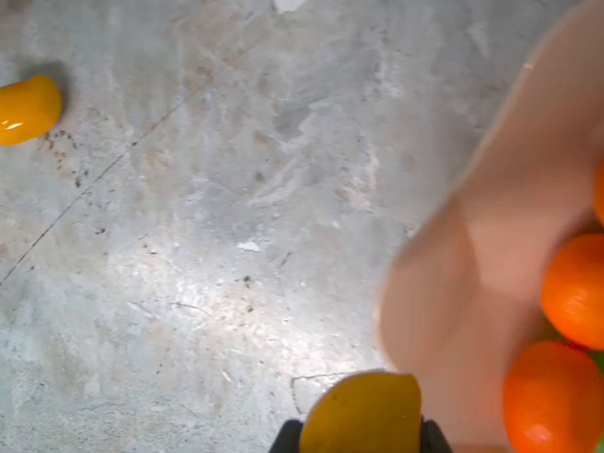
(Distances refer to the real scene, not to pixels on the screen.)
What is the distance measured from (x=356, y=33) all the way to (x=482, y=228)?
0.320ft

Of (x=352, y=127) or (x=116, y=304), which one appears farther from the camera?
(x=116, y=304)

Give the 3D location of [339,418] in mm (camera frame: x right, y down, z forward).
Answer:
(8, 33, 83)

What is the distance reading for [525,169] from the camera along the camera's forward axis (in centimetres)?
14.7

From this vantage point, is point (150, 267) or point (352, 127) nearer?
point (352, 127)

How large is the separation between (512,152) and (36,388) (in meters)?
0.28

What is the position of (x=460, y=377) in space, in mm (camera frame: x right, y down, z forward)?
(64, 56, 171)

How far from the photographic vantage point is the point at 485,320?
0.17 m

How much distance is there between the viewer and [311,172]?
0.676ft

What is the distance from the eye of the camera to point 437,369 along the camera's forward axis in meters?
0.17

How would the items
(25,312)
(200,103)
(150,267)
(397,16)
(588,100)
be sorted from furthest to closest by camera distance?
(25,312) > (150,267) > (200,103) > (397,16) > (588,100)

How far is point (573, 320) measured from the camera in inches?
6.03

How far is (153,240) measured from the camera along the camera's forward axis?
23.4 centimetres

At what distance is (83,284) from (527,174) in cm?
22.6

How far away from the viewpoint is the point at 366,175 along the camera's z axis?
0.20 m

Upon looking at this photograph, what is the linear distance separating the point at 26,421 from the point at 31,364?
0.03m

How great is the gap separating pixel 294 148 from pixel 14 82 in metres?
0.15

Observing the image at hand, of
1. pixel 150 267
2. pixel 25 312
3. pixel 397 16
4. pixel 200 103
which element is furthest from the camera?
pixel 25 312

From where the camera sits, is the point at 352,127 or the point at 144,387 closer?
the point at 352,127

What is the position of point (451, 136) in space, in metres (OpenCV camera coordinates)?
(0.068, -0.038, 0.187)

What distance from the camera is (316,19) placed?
0.628ft

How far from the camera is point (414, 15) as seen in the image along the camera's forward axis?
181mm

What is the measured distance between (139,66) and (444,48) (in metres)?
0.14
